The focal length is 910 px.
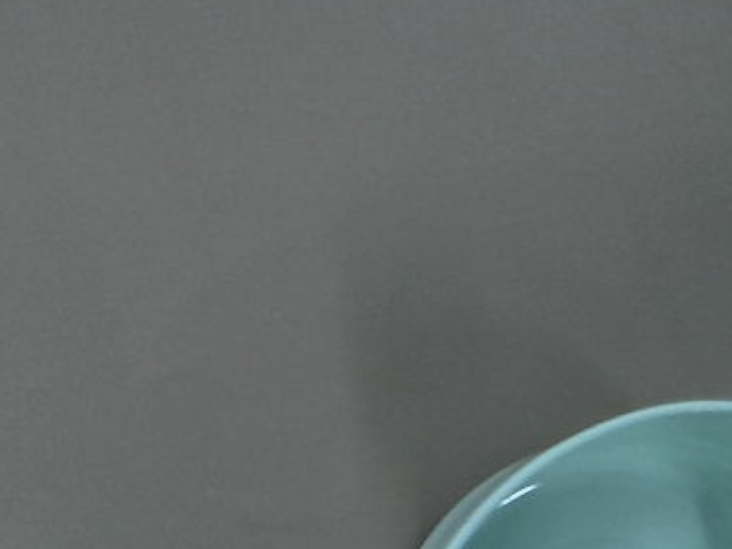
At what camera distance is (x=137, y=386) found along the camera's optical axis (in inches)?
7.28

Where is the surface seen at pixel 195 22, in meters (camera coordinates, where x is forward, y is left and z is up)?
(0.194, 0.037, 0.054)

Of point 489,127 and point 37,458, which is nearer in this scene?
point 37,458

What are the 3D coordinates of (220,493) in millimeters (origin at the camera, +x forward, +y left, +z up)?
(186, 30, -45)

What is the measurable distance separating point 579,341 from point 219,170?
0.087m

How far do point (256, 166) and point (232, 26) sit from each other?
0.102 ft

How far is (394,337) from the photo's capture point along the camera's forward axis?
0.640 ft

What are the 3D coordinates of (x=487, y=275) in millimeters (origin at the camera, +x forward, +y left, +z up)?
(200, -27, 0)

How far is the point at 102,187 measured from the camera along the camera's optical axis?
0.187 metres

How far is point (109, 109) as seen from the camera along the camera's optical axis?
189 millimetres

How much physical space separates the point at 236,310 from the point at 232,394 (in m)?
0.018

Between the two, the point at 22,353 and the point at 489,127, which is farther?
the point at 489,127

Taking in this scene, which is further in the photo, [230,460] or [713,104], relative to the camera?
[713,104]

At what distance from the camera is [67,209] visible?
186 mm

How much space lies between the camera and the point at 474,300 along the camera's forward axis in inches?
7.82

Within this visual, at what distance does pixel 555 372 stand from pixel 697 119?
0.222 feet

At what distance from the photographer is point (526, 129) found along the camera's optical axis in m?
0.205

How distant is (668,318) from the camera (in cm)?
20.6

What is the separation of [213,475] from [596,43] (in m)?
0.128

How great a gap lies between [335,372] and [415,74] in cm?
6.8

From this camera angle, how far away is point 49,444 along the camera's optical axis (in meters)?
0.181
